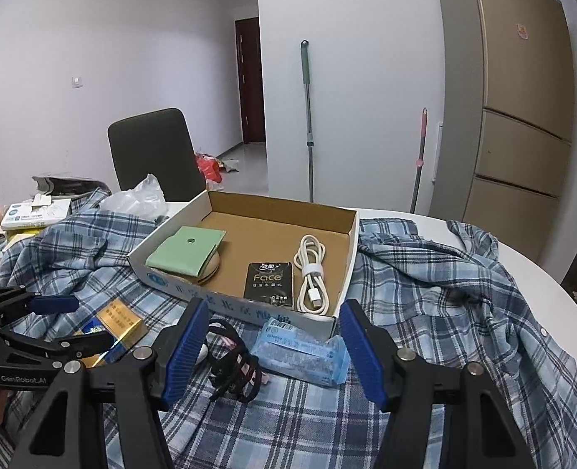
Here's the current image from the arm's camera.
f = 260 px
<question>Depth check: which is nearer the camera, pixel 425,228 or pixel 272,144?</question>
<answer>pixel 425,228</answer>
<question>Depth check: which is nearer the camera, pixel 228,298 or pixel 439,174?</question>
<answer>pixel 228,298</answer>
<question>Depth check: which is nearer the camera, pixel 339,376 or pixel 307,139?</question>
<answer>pixel 339,376</answer>
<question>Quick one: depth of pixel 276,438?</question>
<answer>143 mm</answer>
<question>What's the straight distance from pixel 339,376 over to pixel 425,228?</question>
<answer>318 mm</answer>
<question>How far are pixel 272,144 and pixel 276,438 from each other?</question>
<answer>1373 mm</answer>
